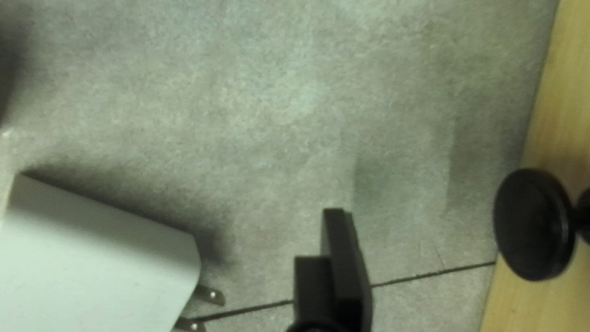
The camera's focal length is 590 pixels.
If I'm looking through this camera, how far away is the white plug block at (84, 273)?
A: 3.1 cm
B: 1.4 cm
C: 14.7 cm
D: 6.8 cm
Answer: C
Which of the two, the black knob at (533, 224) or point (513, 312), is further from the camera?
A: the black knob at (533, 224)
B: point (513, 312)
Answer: B
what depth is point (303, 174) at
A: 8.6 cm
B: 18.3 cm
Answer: B
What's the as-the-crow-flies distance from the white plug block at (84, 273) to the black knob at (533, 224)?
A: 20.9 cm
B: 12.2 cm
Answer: B
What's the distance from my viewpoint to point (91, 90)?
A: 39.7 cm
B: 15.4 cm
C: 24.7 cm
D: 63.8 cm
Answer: B
